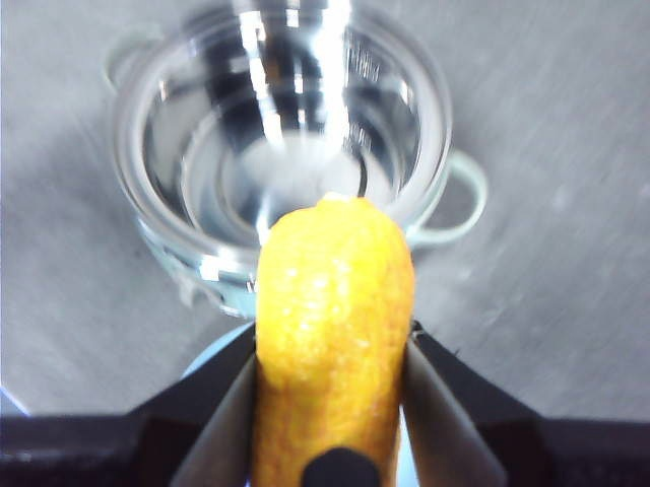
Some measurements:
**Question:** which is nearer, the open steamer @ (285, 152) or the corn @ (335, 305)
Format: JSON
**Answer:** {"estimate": "corn"}

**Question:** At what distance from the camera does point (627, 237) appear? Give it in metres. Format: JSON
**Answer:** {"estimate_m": 0.435}

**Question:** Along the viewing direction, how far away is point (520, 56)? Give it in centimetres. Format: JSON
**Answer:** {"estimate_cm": 51.2}

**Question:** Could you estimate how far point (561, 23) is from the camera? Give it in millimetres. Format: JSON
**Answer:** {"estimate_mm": 530}

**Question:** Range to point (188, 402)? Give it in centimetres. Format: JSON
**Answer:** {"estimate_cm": 8.4}

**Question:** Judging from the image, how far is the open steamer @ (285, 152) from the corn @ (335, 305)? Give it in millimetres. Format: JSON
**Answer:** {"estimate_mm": 358}

